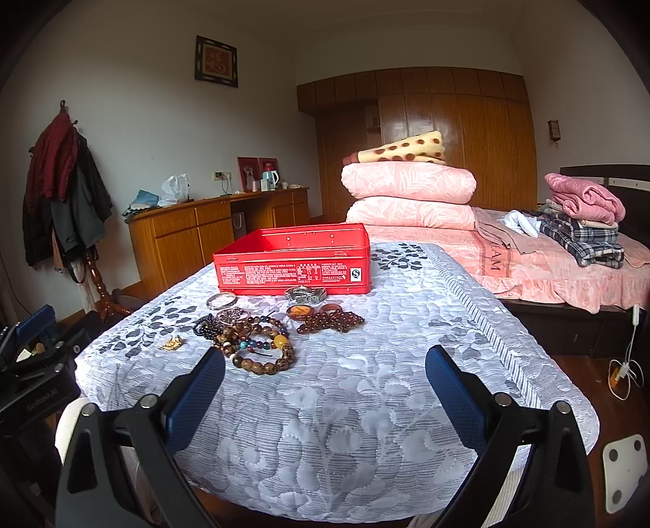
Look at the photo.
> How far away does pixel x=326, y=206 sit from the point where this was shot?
4.44 metres
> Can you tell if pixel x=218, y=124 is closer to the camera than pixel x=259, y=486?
no
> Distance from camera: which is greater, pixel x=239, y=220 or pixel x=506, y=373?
pixel x=239, y=220
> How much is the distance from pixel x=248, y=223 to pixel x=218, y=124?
1.22 metres
